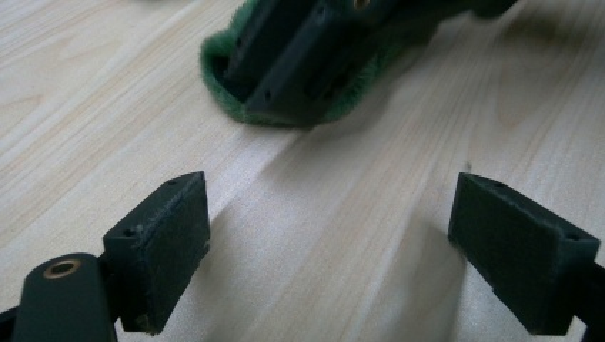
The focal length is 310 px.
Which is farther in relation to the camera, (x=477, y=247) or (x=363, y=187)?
(x=363, y=187)

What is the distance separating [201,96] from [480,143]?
11.5 centimetres

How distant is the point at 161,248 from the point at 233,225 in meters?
0.04

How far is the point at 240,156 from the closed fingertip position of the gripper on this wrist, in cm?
3.6

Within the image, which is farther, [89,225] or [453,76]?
[453,76]

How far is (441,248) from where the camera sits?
0.332ft

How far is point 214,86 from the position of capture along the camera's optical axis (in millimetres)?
120

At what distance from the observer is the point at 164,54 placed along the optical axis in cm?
14.3

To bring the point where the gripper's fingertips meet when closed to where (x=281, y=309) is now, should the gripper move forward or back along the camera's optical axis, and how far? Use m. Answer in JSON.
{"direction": "back", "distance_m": 0.021}

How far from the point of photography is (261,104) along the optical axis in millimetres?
96

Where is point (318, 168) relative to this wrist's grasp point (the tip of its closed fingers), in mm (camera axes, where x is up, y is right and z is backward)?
(8, -4, -2)

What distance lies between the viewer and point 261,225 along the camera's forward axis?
10.5 centimetres

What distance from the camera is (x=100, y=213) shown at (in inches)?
4.21

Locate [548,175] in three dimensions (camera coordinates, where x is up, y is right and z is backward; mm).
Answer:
(-2, 91, -114)

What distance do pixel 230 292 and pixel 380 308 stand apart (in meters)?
0.05

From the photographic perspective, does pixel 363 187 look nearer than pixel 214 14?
Yes

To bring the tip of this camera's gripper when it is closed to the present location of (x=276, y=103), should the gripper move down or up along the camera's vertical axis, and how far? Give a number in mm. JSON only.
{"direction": "up", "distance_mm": 28}

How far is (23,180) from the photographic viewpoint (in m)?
0.11

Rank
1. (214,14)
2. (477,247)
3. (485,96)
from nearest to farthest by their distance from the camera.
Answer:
(477,247), (485,96), (214,14)

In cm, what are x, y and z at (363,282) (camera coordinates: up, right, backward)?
(-3.5, 1.9, -9.6)

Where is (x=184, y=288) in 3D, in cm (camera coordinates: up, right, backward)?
(-2.7, -2.7, -7.2)

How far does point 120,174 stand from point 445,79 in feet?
0.46

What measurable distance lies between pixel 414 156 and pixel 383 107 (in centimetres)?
2.5

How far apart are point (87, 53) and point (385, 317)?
0.549ft

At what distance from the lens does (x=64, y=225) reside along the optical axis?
10.5cm

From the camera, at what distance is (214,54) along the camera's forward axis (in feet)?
0.39

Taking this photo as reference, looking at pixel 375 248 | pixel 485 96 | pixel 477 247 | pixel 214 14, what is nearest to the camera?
pixel 477 247
